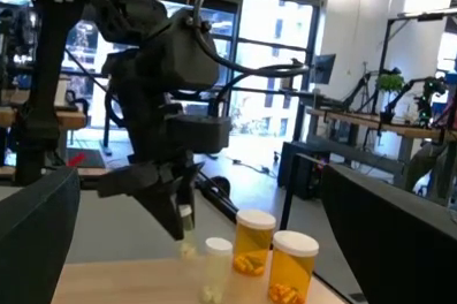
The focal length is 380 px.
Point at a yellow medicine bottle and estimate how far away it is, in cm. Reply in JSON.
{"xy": [257, 221], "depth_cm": 43.2}
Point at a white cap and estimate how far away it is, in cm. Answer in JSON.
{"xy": [297, 244], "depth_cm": 39.0}
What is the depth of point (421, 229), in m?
0.07
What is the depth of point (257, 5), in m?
4.49
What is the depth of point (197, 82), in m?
0.34
